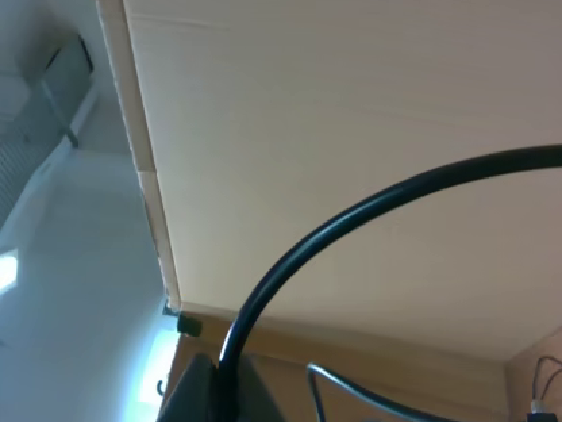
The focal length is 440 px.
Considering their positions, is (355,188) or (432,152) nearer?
(432,152)

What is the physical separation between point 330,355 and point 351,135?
0.634 meters

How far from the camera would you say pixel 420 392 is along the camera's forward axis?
1003mm

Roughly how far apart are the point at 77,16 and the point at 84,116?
1.795 ft

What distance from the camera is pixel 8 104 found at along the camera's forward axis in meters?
2.209

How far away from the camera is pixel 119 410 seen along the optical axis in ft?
6.543

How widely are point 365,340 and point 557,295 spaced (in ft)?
1.331

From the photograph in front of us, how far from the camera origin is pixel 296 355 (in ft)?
3.390

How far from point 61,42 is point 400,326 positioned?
7.303 ft

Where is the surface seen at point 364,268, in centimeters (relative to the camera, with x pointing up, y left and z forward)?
(-10.5, -14.8, 82.5)

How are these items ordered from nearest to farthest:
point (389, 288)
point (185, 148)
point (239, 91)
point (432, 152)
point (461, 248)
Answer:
point (239, 91), point (432, 152), point (185, 148), point (461, 248), point (389, 288)

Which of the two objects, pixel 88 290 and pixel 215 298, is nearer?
pixel 215 298

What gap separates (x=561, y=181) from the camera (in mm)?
591

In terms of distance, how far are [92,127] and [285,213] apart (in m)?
2.141

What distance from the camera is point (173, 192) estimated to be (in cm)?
72.4

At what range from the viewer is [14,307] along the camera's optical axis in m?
2.175

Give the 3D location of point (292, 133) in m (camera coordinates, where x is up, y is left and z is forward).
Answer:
(0.102, -0.013, 0.582)

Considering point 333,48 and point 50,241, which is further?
point 50,241

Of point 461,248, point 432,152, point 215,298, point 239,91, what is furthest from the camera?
point 215,298

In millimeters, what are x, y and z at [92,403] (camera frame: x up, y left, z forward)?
(-925, 903, 1992)

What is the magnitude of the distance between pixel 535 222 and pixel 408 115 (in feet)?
0.891

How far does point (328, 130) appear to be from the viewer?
570 millimetres

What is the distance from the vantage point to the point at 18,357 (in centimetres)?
205.3
